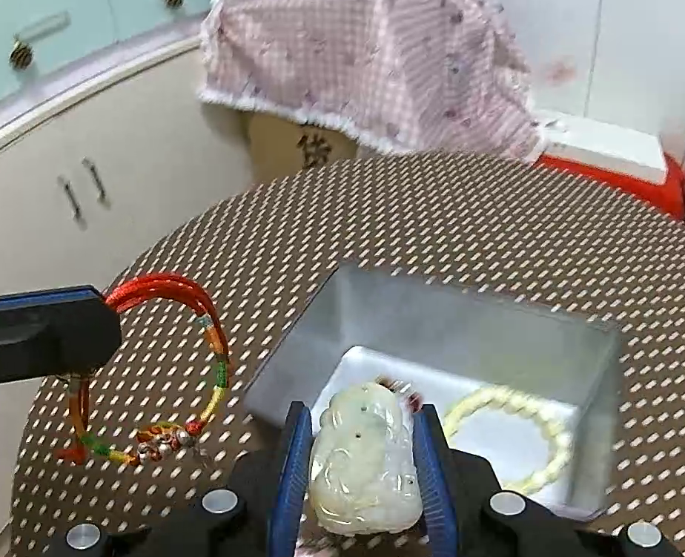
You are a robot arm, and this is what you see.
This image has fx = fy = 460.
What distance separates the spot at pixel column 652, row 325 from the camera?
approx. 26.0 cm
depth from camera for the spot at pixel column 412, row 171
approx. 43.8 cm
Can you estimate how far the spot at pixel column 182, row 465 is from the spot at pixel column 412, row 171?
approx. 33.6 cm
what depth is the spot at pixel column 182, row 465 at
approx. 22.4 cm
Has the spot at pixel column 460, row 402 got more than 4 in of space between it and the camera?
yes
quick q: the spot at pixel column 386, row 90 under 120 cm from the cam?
yes
